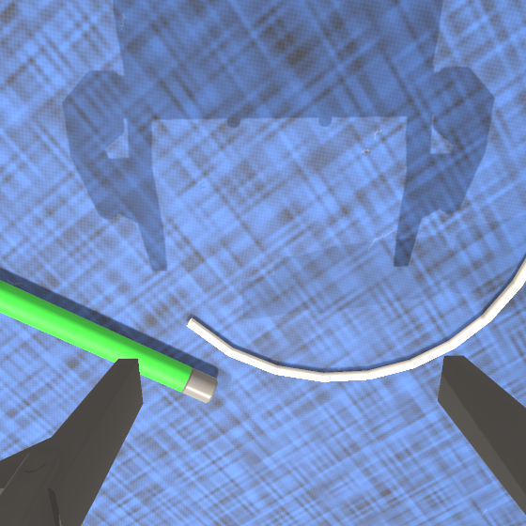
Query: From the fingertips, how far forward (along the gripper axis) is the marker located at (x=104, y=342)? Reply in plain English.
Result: The approach-axis offset between the TCP and the marker located at (x=104, y=342) is 1.7 inches.
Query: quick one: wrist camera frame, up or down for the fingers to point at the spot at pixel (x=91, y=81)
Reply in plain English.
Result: As shown by the wrist cam, the gripper reaches the spot at pixel (x=91, y=81) in aim by moving up.
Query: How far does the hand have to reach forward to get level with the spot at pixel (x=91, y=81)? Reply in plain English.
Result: Along the tool axis, the spot at pixel (x=91, y=81) sits beyond the tool tip by 2.0 inches.
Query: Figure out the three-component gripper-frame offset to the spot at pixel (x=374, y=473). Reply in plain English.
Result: To touch the spot at pixel (x=374, y=473), the robot must shift its gripper 2.2 inches to the right, 4.0 inches down and 2.3 inches forward.
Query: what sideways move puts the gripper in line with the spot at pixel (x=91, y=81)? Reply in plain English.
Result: To line the gripper up with the spot at pixel (x=91, y=81), it needs to move 3.1 inches to the left.
